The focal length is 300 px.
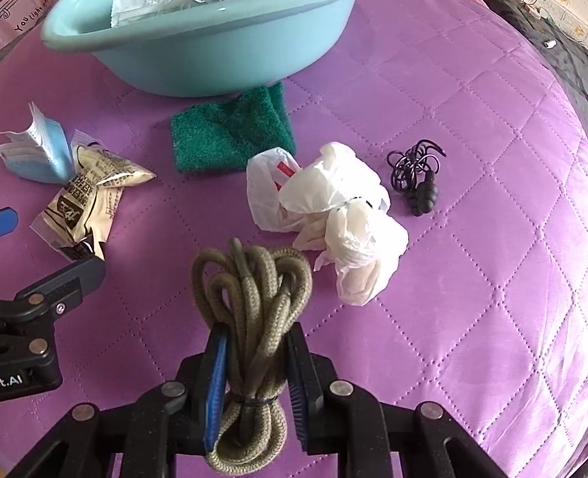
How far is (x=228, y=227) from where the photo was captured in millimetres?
169

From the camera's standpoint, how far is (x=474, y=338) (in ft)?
0.46

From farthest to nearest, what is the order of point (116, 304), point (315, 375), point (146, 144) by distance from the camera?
point (146, 144) > point (116, 304) > point (315, 375)

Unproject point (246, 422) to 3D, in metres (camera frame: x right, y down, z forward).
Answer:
(-0.016, 0.066, 0.094)

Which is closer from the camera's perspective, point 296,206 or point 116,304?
point 296,206

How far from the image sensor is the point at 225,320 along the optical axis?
114 mm

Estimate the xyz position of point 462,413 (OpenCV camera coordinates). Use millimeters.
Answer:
(98, 94, 128)

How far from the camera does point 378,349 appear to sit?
0.14 metres

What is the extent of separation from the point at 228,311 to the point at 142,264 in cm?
8.0

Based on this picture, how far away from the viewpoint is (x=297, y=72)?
0.21 m

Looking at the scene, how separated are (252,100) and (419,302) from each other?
0.516 ft

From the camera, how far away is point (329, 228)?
0.12 meters

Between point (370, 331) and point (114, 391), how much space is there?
0.496 feet

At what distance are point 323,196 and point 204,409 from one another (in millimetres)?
87

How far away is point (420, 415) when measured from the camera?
0.07m

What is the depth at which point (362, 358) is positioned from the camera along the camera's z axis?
0.463ft

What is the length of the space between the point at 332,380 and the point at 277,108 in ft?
0.51

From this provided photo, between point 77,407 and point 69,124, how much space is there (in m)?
0.25

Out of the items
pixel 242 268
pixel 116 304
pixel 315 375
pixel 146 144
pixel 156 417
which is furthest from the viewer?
pixel 146 144

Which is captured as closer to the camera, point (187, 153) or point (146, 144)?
point (187, 153)

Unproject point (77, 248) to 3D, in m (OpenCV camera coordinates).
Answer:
(-0.127, 0.004, 0.145)

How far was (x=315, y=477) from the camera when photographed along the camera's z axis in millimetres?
123

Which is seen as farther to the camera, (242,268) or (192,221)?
(192,221)
